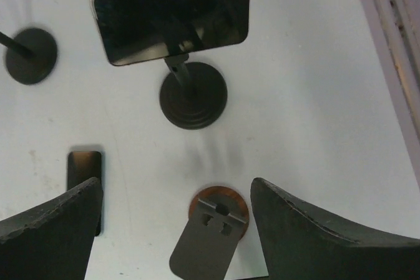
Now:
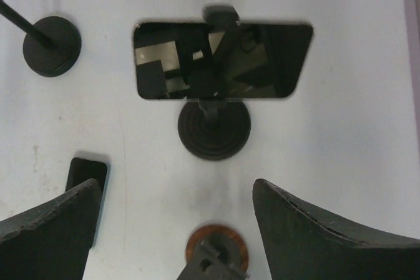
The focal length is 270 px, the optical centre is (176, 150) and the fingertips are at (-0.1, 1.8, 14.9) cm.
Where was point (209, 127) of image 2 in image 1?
[188, 97]
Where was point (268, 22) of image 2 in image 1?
out of view
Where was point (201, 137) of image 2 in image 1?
[183, 107]
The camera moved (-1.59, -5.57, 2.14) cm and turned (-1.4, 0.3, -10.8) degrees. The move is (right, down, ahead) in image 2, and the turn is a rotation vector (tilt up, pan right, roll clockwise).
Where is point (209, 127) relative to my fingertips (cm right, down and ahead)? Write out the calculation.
Same point in image 1: (188, 97)
Lens distortion: small
Corrected for the turn = (188, 97) rotated by (1.4, -0.3, 10.8) degrees = (197, 93)
Disparity in y = 93 - 127 = -34 px
Pixels from centre = 93 - 150 = -57 px
Depth = (focal length * move down - pixels from centre * move ahead) / disparity = (270 * (-5.57) - (-57) * 2.14) / (-34) = (-1503.9 - (-121.98)) / (-34) = -1381.92 / (-34) = 40.6 cm
Right of the camera = (x - centre x) * depth / focal length = (209 - 176) * 40.6 / 270 = 5.0 cm
Down from the camera = (y - centre y) * depth / focal length = (127 - 150) * 40.6 / 270 = -3.5 cm
Offset = (right, down, depth) - fingertips = (5.0, -3.5, 40.6) - (-0.1, 1.8, 14.9) = (5.1, -5.3, 25.7) cm
Between the fingers? no
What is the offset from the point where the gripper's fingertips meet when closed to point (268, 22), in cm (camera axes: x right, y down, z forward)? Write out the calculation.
Same point in image 1: out of view, so can't triangulate
Depth by eye ≈ 20.4 cm
Right of the camera = (x - centre x) * depth / focal length = (268 - 176) * 20.4 / 270 = 7.0 cm
Down from the camera = (y - centre y) * depth / focal length = (22 - 150) * 20.4 / 270 = -9.7 cm
Offset = (right, down, depth) - fingertips = (7.0, -9.7, 20.4) - (-0.1, 1.8, 14.9) = (7.1, -11.5, 5.5) cm
Between the fingers? no
